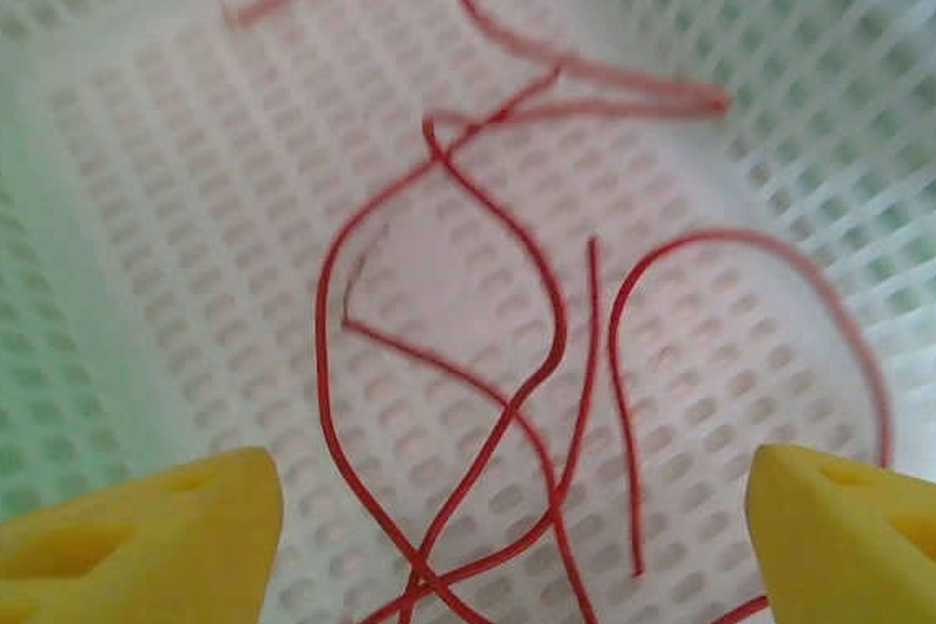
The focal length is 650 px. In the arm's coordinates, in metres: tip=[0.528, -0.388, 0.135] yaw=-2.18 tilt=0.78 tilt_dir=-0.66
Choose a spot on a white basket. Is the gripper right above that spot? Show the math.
White basket: pixel (174, 163)
Spot straight below the gripper: (497, 472)
Gap right in the picture ≈ -0.105 m
Gap up in the picture ≈ 0.096 m
Picture right, in the arm's axes = (cos(yaw), sin(yaw)) = (cos(-2.18), sin(-2.18)) = (-0.572, -0.820)
Picture up, in the arm's axes = (-sin(yaw), cos(yaw)) = (0.820, -0.572)
Move = gap right × picture right + gap up × picture up = -0.105 × (-0.572, -0.820) + 0.096 × (0.820, -0.572) = (0.139, 0.031) m
New position = tip + move = (0.528, -0.388) + (0.139, 0.031) = (0.667, -0.357) m
Length of the move = √(0.139² + 0.031²) = 0.142 m
Lined up (within 0.02 m)? 0.142 ≥ 0.02, so no
